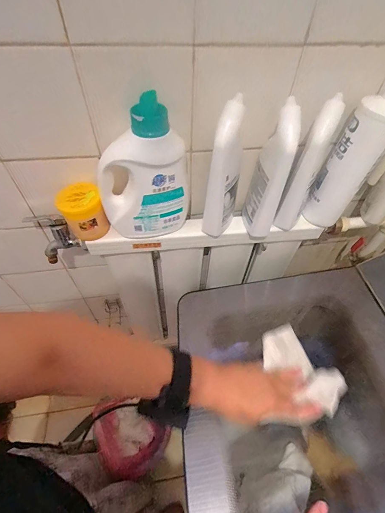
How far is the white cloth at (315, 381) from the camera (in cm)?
44.5
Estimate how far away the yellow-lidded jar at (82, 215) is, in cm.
49.5
